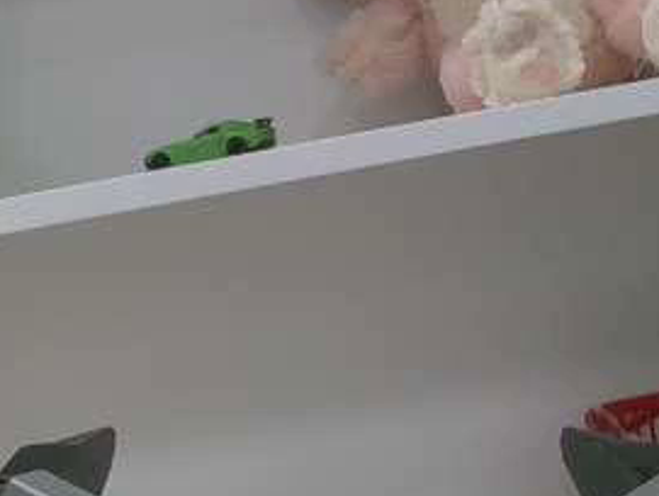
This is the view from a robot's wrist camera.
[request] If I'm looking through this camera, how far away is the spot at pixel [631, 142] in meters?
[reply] 0.739 metres
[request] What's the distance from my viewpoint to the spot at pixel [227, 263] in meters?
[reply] 0.732 metres
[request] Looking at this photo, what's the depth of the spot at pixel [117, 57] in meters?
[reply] 0.719 metres
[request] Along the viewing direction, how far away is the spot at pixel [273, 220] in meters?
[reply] 0.731 metres
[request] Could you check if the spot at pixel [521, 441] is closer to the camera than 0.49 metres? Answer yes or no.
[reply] No
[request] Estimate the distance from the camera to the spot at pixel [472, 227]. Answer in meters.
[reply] 0.738 metres
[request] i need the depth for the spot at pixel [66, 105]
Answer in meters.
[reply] 0.720 metres
